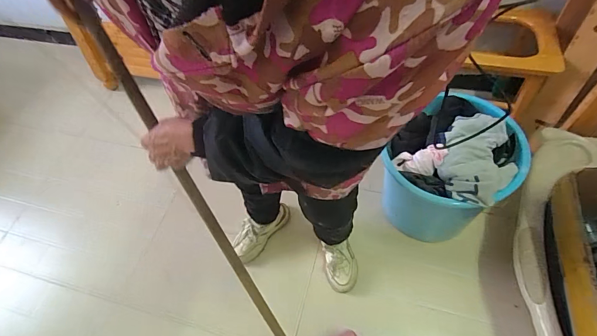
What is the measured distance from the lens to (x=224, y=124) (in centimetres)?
42.3

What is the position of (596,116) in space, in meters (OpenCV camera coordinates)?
(0.944, -0.164, 1.105)

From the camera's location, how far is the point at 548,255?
902 mm

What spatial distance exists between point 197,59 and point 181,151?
349 mm

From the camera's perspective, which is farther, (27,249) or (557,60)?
(27,249)

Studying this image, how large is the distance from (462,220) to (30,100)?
191.8 cm

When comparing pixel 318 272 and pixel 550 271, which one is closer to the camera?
pixel 550 271

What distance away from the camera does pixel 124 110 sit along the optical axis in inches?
65.23

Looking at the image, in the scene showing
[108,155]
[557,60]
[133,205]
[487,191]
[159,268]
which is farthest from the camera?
[108,155]

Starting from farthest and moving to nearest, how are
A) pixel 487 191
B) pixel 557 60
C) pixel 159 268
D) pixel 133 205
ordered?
pixel 133 205 → pixel 159 268 → pixel 557 60 → pixel 487 191

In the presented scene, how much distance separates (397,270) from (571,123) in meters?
0.747

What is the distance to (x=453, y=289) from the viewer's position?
1095 mm

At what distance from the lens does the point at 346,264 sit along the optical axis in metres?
1.085

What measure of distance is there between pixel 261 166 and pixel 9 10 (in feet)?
6.750

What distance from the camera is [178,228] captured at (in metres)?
1.242

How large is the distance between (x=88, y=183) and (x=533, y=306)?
1.609 meters

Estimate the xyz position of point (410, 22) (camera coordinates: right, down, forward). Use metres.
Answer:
(0.055, -0.072, 0.172)

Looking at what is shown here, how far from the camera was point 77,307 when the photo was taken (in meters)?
1.182

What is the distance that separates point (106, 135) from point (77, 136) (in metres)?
0.123

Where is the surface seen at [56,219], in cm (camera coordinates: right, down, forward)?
(-93.4, 19.8, 134.5)

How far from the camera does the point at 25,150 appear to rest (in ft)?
4.971

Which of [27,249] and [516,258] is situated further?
[27,249]

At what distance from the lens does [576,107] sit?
109.9 cm
